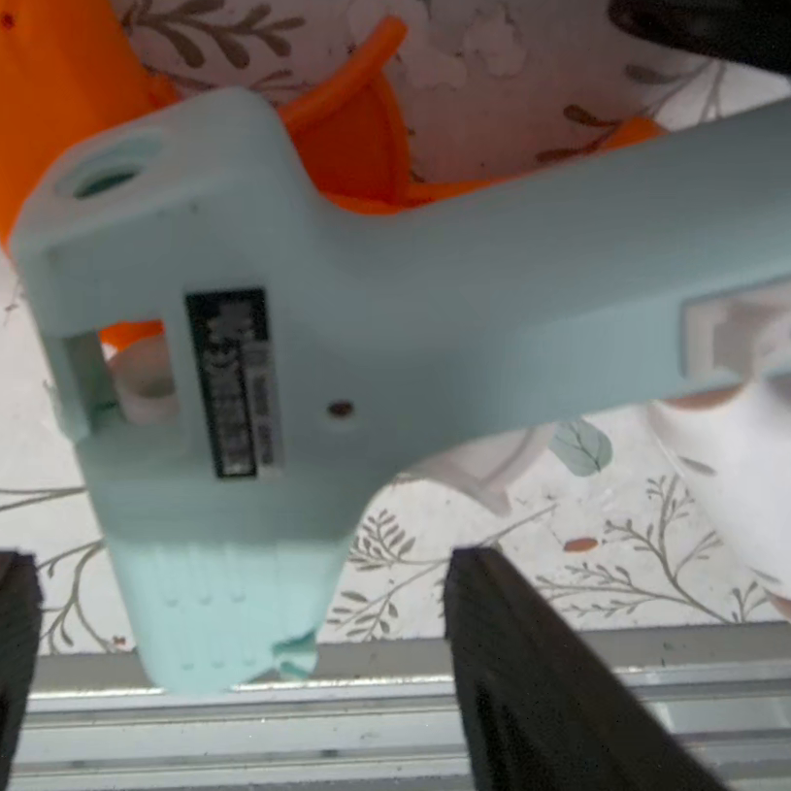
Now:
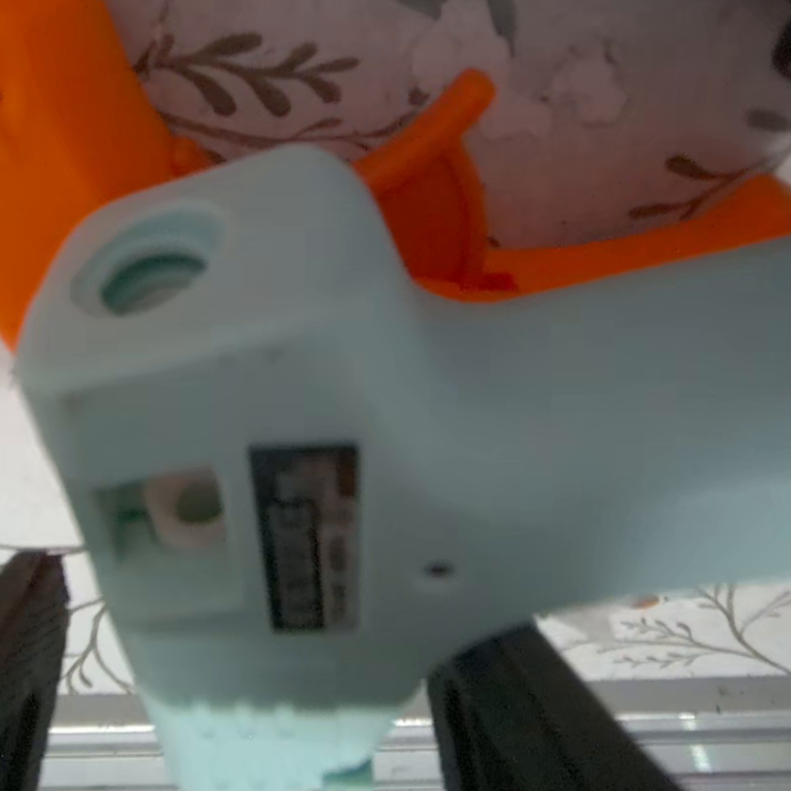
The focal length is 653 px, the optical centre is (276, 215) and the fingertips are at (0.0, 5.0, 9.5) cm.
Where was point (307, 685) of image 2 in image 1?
[248, 526]
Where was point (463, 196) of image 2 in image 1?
[391, 137]
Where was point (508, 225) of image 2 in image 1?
[434, 166]
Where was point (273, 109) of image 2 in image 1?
[235, 61]
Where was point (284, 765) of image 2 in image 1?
[240, 644]
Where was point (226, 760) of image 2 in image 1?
[190, 638]
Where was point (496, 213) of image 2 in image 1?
[423, 154]
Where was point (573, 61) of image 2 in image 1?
[480, 22]
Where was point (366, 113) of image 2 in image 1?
[312, 65]
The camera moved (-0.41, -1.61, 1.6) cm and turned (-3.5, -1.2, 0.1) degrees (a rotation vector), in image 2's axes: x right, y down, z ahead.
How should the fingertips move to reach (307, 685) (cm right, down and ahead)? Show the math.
Match in image 1: (248, 526)
Lens distortion: small
With the camera's turn undone = (248, 526) rotated by (3.5, 1.2, -0.1) degrees = (263, 478)
Shift in y = 478 - 685 = -207 px
Pixels from centre = 478 - 215 = 263 px
Depth = (focal length · move down - pixels from centre · move ahead) / shift = (653 · (-1.61) - 263 · 1.6) / (-207) = (-1051.33 - 420.8) / (-207) = -1472.13 / (-207) = 7.1 cm
Right of the camera ≈ 0.3 cm
Down from the camera ≈ 4.8 cm
Offset = (right, down, depth) - fingertips = (0.3, 4.8, 7.1) - (0.0, 5.0, 9.5) = (0.3, -0.2, -2.4) cm
If I closed now, would that point be between the fingertips? maybe
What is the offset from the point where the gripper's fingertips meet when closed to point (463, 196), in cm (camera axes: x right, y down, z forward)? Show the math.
Match in image 1: (391, 137)
Lens distortion: small
With the camera's turn undone = (391, 137) rotated by (3.5, 1.2, -0.1) degrees = (406, 96)
Shift in y = 96 - 196 = -100 px
Pixels from centre = 96 - 215 = -119 px
Depth = (focal length · move down - pixels from centre · move ahead) / shift = (653 · (-1.61) - (-119) · 1.6) / (-100) = (-1051.33 - (-190.4)) / (-100) = -860.93 / (-100) = 8.6 cm
Right of the camera = (x - centre x) · depth / focal length = (463 - 276) · 8.6 / 653 = 2.5 cm
Down from the camera = (y - centre y) · depth / focal length = (196 - 215) · 8.6 / 653 = -0.3 cm
Offset = (right, down, depth) - fingertips = (2.5, -0.3, 8.6) - (0.0, 5.0, 9.5) = (2.5, -5.3, -0.9) cm
If I closed now, would that point be between the fingertips? no
